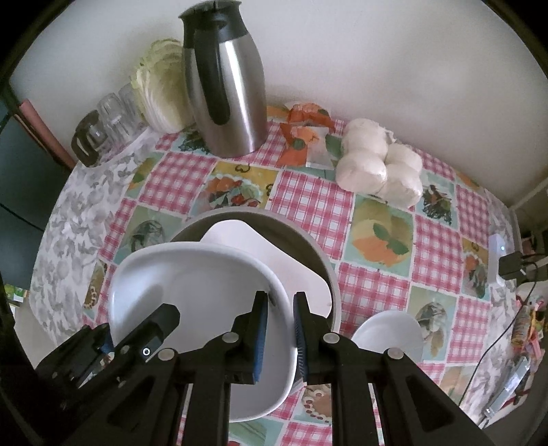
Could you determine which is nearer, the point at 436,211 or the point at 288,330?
the point at 288,330

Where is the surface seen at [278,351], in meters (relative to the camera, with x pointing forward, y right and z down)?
(0.112, 0.000, 0.064)

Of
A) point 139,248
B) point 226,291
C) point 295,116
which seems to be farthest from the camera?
point 295,116

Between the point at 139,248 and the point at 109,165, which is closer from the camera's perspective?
the point at 139,248

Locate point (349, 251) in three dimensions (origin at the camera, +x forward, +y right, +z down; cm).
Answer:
(29.7, 10.5, 1.4)

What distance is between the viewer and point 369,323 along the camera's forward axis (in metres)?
0.220

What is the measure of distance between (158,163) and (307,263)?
0.350m

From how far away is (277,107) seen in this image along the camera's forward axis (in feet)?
1.330

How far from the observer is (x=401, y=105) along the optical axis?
1.034 ft

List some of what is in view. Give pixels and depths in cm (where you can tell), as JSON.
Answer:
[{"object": "cabbage", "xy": [161, 86], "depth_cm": 23.9}, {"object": "steel thermos jug", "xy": [226, 89]}, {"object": "orange packet", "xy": [304, 134], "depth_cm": 31.2}, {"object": "white cutting board", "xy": [247, 244], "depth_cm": 24.4}, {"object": "white bowl", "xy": [195, 292], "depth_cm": 14.6}, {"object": "large grey metal dish", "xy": [328, 274], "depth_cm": 22.5}]

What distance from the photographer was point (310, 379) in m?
0.067

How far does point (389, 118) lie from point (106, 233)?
63.4cm

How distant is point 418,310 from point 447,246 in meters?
0.137

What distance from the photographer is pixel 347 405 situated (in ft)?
0.147

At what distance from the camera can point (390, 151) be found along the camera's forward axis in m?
0.283

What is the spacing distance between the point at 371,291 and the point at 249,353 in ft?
0.830

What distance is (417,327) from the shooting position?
8.26 inches

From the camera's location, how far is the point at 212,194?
32.7 centimetres
